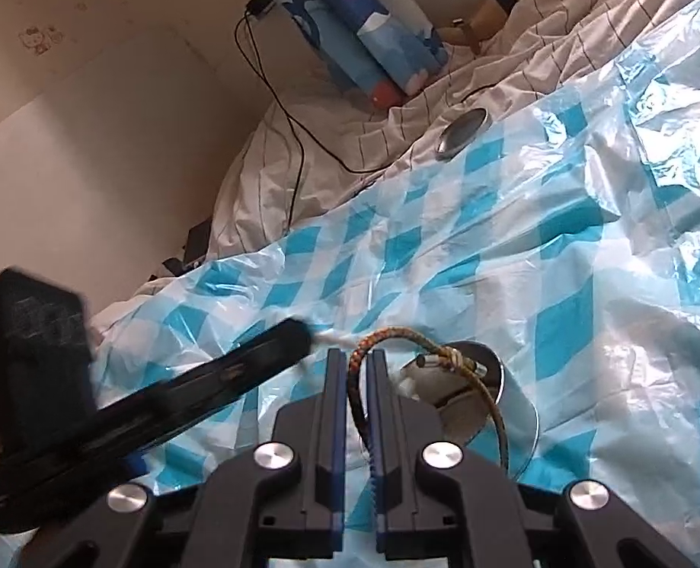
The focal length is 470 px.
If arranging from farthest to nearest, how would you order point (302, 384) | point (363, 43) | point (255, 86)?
point (255, 86) > point (363, 43) > point (302, 384)

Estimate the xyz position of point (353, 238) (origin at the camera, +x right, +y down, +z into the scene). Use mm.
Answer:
(5, -67, 697)

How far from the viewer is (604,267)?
275 millimetres

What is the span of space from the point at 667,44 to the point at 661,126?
0.470ft

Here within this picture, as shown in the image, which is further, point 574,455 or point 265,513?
point 574,455

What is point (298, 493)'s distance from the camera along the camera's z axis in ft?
0.24

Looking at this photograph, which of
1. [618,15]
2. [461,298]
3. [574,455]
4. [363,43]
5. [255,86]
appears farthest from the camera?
[255,86]

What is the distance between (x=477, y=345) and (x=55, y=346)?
238 millimetres

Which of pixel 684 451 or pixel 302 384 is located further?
pixel 302 384

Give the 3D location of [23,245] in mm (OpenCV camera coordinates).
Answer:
(-666, -66, 785)

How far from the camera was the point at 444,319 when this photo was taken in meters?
0.38

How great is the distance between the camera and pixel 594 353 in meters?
0.24

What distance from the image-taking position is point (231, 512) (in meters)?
0.06

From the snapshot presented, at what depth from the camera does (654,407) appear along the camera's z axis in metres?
0.18

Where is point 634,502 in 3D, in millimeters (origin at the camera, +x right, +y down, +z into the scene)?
(124, 99, 162)

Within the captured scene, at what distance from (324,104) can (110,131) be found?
1.750ft

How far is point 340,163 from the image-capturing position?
2.963ft

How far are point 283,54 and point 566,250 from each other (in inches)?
39.58

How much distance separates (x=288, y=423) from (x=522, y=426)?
7.63 inches

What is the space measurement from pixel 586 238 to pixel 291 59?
3.277 ft

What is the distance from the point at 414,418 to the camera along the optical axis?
0.309 ft

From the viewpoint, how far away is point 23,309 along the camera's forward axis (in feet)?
0.58

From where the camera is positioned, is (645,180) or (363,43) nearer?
(645,180)
